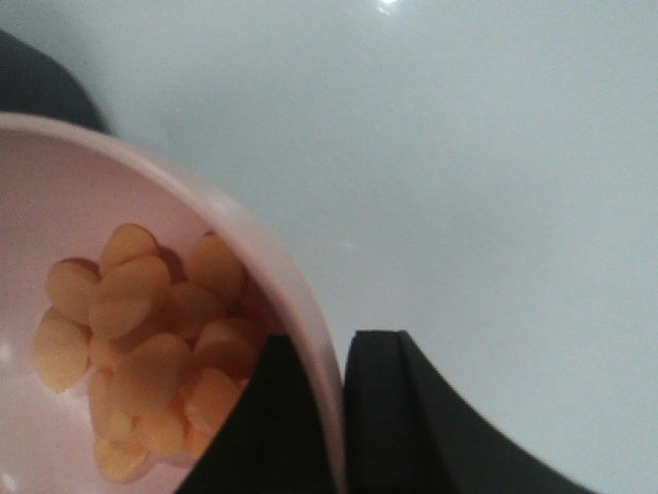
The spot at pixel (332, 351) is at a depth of 0.11 metres.
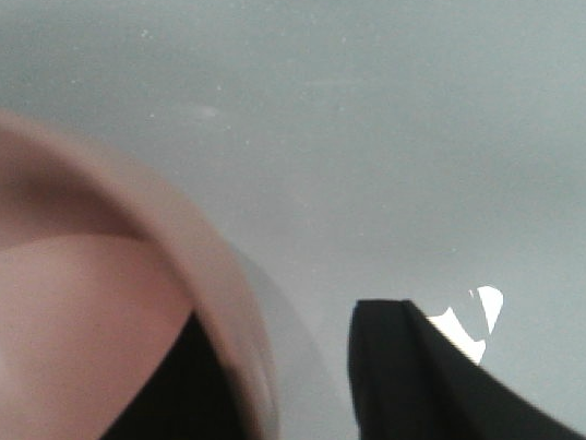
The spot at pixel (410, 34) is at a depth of 0.15 metres.
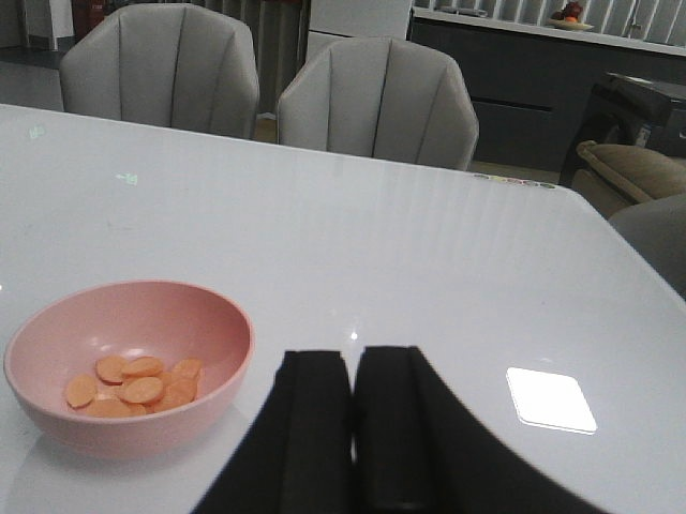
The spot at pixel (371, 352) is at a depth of 0.12 metres.
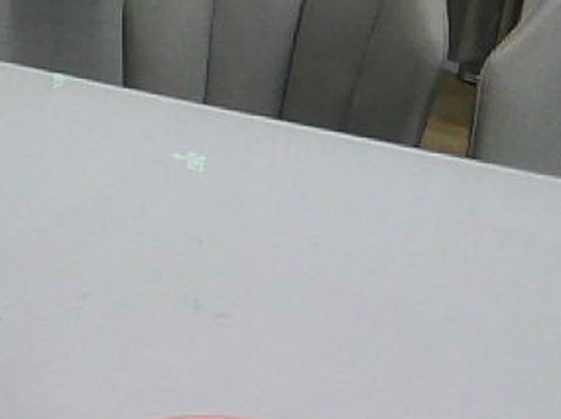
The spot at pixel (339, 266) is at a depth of 0.70 metres.
